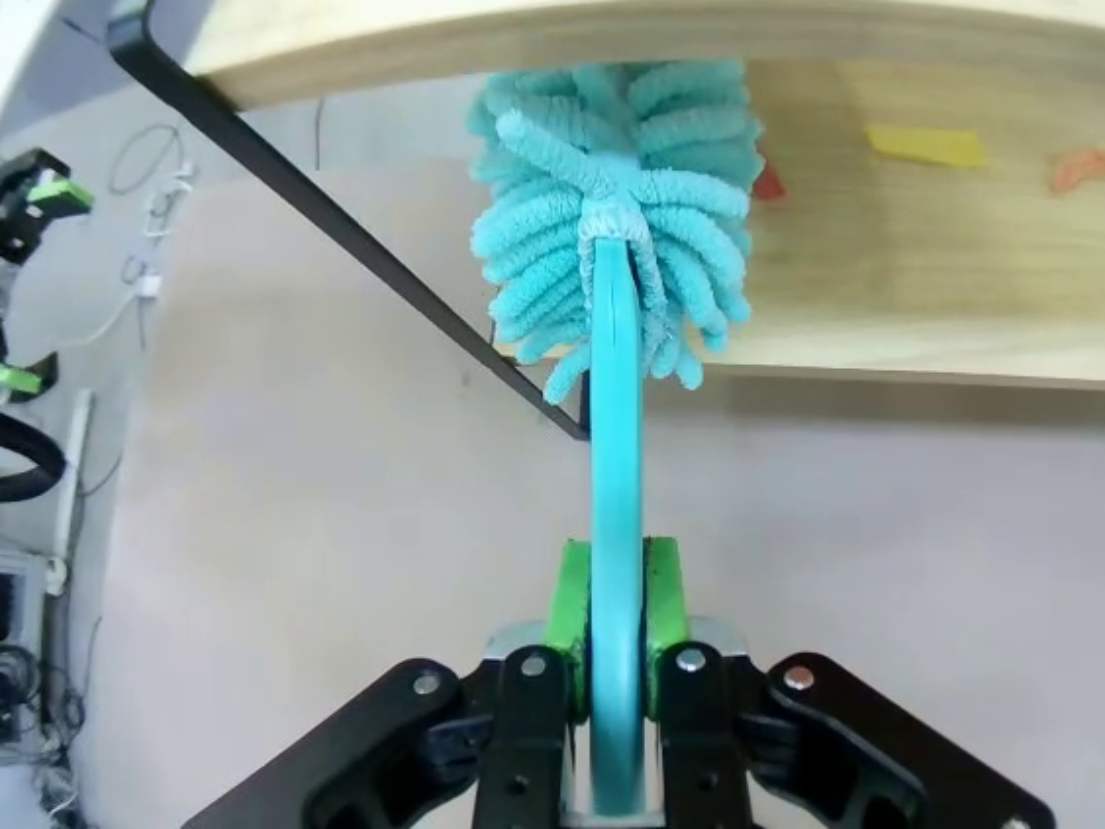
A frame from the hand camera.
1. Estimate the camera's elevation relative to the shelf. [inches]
10.0
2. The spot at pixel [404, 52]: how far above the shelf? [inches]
6.9
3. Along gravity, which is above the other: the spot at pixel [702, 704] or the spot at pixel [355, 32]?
spot at pixel [355, 32]
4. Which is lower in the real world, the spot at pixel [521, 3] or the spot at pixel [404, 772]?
spot at pixel [404, 772]
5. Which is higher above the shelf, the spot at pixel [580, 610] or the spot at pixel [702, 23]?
spot at pixel [702, 23]
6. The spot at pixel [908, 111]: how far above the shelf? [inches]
0.0
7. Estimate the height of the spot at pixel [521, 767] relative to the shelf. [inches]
6.5
